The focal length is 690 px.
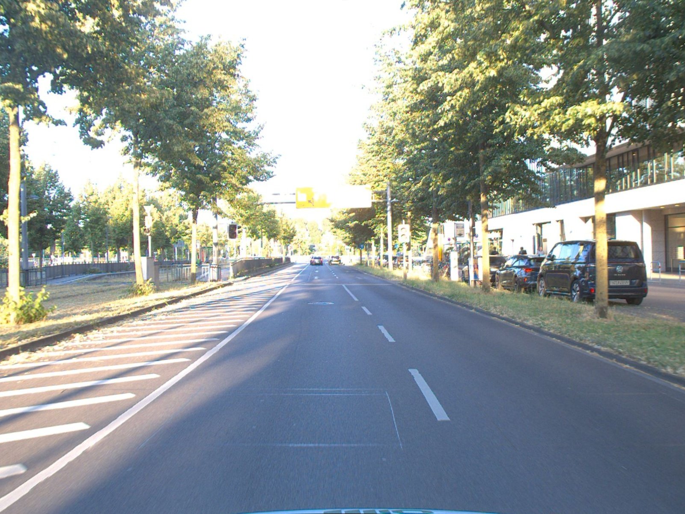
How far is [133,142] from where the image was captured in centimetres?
2543

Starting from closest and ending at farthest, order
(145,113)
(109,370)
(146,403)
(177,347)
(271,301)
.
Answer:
(146,403) → (109,370) → (177,347) → (145,113) → (271,301)

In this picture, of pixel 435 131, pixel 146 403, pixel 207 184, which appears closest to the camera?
pixel 146 403

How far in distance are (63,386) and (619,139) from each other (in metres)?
10.8

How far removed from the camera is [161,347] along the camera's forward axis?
1146cm

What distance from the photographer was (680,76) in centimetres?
1212

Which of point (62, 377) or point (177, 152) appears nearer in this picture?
point (62, 377)

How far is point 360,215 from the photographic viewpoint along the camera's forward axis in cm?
6547

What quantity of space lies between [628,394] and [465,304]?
13.4 metres

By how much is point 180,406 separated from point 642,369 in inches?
234

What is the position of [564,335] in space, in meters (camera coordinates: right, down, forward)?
(3.98, 1.34, 12.40)

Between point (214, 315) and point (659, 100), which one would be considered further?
point (214, 315)

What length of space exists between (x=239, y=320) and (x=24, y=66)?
706cm

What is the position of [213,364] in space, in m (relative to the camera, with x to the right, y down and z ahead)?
(-1.80, 1.42, 9.64)

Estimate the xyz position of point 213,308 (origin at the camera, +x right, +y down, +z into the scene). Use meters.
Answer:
(-3.69, 1.40, 19.72)

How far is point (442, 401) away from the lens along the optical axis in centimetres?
722

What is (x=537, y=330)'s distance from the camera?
1374cm

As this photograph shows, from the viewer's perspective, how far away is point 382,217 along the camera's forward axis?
2534 inches

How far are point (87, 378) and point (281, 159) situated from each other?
1024 inches

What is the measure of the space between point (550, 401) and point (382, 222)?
57.5m

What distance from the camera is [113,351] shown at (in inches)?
437

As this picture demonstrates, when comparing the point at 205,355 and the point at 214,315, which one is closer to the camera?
the point at 205,355

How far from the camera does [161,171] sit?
110 feet
